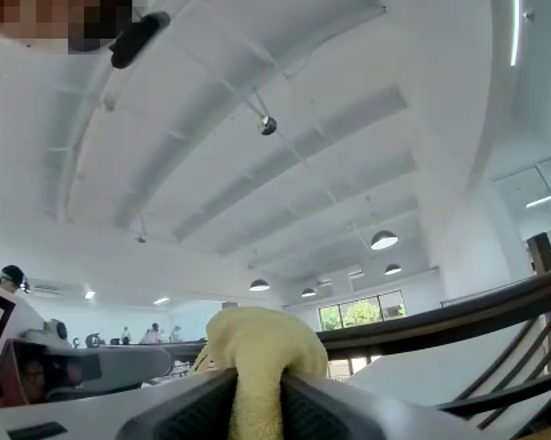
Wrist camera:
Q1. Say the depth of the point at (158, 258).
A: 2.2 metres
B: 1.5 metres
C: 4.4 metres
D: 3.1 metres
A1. C: 4.4 metres

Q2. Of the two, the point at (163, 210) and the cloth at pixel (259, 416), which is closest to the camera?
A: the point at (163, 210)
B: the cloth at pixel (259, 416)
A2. B: the cloth at pixel (259, 416)

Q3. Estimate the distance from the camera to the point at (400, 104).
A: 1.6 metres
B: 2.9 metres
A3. B: 2.9 metres

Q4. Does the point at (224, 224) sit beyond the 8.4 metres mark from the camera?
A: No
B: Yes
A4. A: No

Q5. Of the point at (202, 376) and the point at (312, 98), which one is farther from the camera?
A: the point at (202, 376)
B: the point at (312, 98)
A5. B: the point at (312, 98)

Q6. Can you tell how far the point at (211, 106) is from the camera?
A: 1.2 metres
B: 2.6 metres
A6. B: 2.6 metres

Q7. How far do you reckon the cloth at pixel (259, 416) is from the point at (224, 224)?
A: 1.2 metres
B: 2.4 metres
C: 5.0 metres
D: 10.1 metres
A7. C: 5.0 metres

